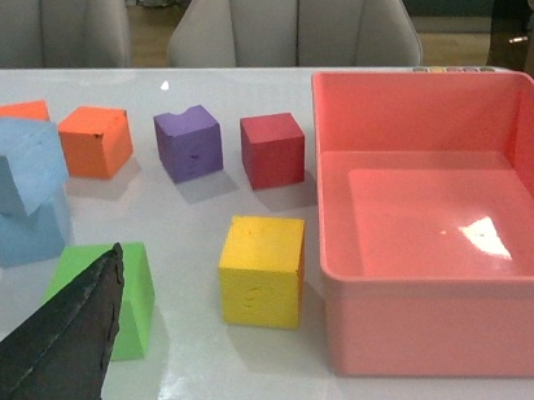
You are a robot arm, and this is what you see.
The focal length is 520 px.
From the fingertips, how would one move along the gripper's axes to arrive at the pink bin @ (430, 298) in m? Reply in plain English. 0.086 meters right, 0.169 meters down and 0.147 meters forward.
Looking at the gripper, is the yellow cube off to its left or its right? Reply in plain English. Left, no doubt.
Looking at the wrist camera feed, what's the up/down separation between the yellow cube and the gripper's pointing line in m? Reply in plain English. It's 0.200 meters down.
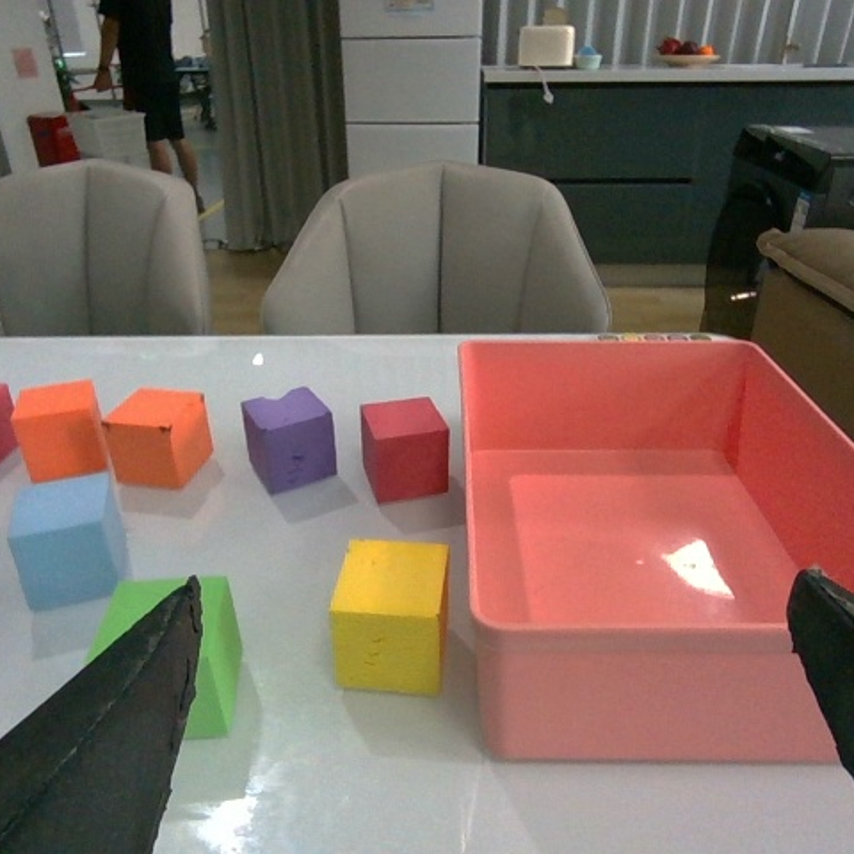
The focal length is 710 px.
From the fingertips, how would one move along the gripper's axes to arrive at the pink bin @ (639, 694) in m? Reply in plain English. 0.099 meters right, 0.198 meters down and 0.147 meters forward.
